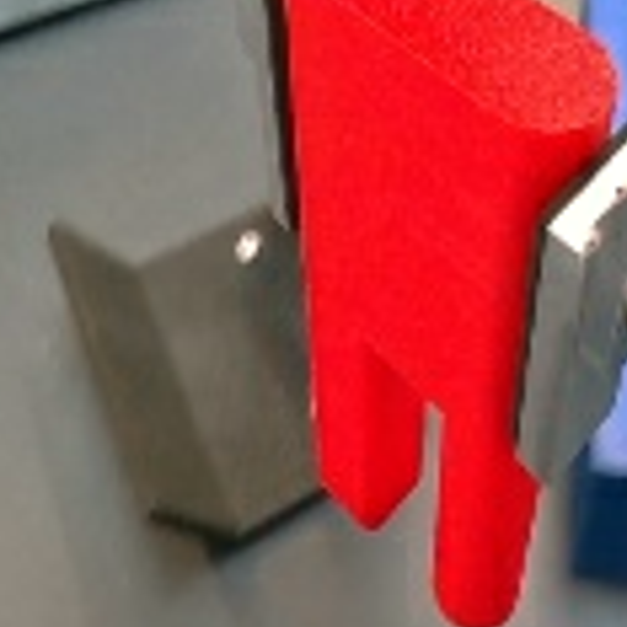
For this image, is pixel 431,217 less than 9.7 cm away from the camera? No.
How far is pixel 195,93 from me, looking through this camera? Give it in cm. Maybe 45.2 cm.
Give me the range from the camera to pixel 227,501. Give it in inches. The camera is 12.0 in from pixel 227,501.
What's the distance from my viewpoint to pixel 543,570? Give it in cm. I'd say 28.5 cm.
